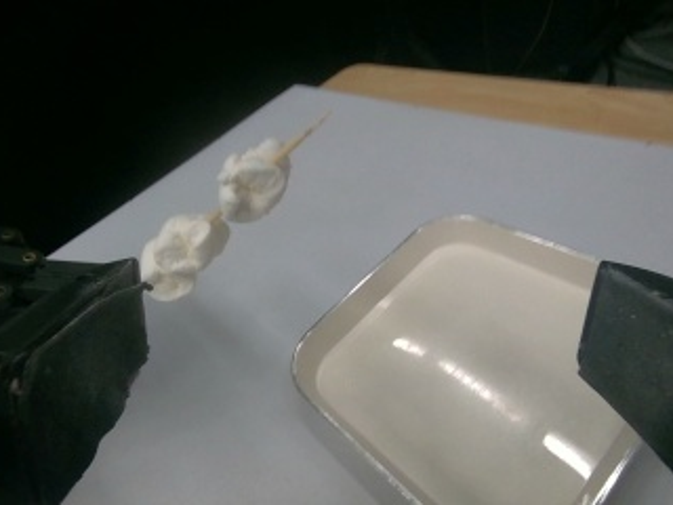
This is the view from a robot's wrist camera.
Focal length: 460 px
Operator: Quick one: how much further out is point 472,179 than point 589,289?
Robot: around 10.0 centimeters
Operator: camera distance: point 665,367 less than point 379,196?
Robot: yes
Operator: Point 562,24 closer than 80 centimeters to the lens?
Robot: no
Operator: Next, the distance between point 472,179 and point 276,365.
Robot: around 19.5 centimeters
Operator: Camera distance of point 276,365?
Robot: around 27.3 centimeters
